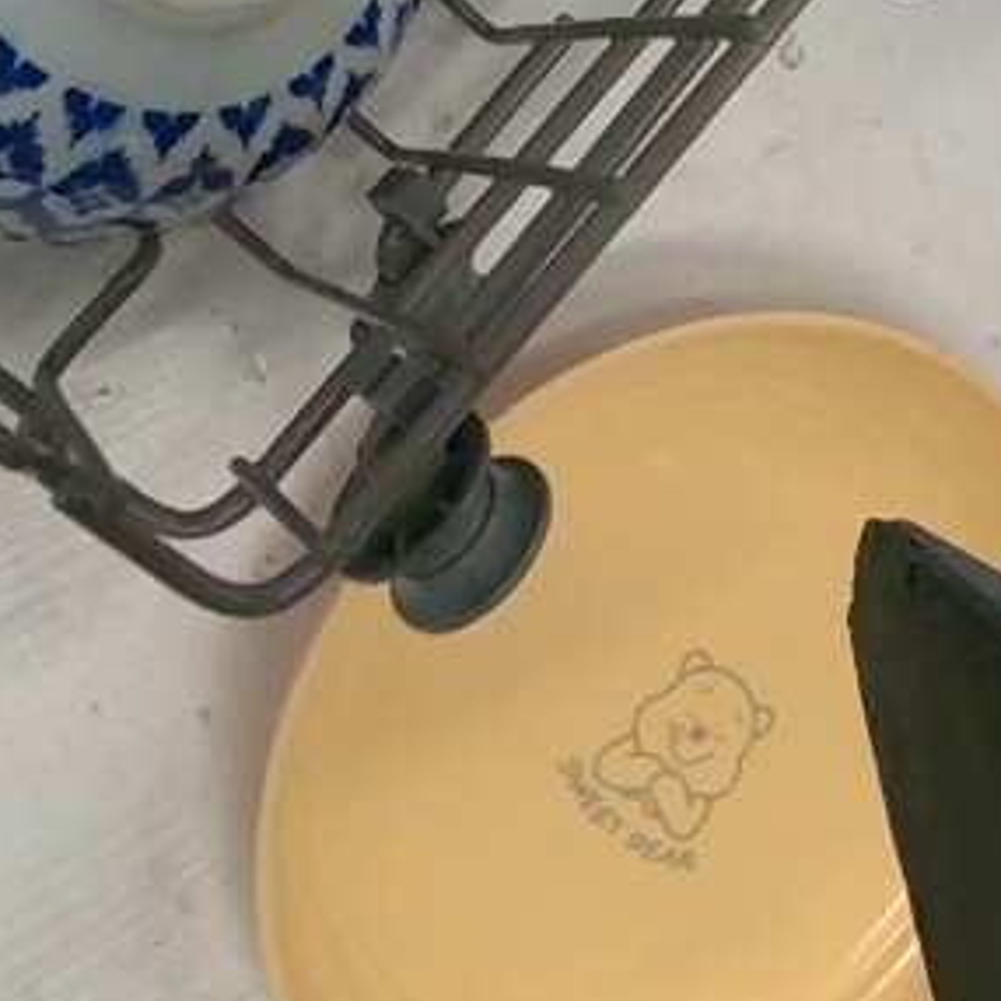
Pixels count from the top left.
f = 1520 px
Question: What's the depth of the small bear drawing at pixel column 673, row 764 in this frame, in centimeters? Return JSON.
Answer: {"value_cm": 33}

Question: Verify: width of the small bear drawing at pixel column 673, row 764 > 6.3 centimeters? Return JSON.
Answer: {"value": false}

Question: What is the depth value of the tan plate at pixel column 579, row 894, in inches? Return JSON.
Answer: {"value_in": 13}

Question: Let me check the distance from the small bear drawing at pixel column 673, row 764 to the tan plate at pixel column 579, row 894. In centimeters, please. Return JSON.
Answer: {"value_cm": 3}

